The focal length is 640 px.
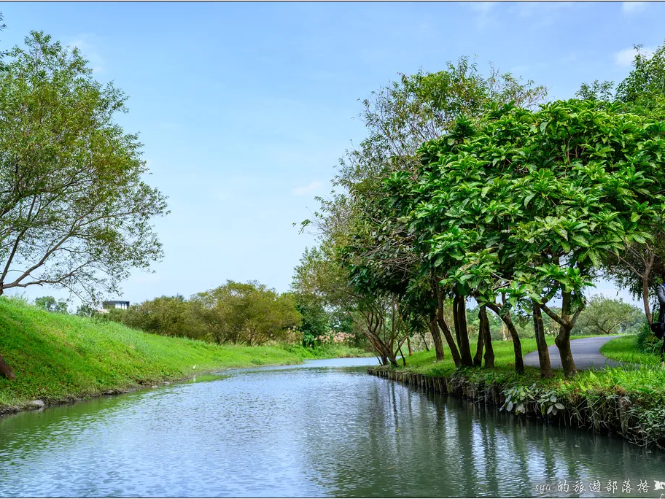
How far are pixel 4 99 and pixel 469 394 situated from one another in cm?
1663

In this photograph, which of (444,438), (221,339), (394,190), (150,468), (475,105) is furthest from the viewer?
(221,339)

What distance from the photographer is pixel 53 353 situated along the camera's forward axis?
26.5 meters

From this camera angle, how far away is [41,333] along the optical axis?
28.4 m

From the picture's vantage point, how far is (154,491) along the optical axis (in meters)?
9.49

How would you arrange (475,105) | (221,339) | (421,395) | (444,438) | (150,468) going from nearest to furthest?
(150,468), (444,438), (475,105), (421,395), (221,339)

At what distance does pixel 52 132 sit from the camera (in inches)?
768

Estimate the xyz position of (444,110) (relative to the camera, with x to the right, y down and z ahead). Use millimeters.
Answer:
(3667, -4551, 20876)

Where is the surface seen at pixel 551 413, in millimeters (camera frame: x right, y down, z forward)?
(4901, 3662, 14282)

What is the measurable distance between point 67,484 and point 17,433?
6.64 meters

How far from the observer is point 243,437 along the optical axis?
48.8 ft

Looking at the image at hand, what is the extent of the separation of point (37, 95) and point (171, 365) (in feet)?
77.4

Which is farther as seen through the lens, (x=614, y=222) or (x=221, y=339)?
(x=221, y=339)

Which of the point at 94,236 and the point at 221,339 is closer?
the point at 94,236

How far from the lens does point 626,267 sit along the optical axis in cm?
2619

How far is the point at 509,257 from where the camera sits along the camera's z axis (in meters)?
12.3

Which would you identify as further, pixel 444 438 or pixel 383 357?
pixel 383 357

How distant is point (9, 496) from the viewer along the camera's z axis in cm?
922

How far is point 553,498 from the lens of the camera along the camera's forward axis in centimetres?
846

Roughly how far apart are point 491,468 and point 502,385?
744 cm

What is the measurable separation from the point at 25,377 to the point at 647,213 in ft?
67.2

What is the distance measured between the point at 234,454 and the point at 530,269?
22.4ft

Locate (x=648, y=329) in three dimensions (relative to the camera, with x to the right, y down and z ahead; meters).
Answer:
(12.17, 3.07, 24.62)
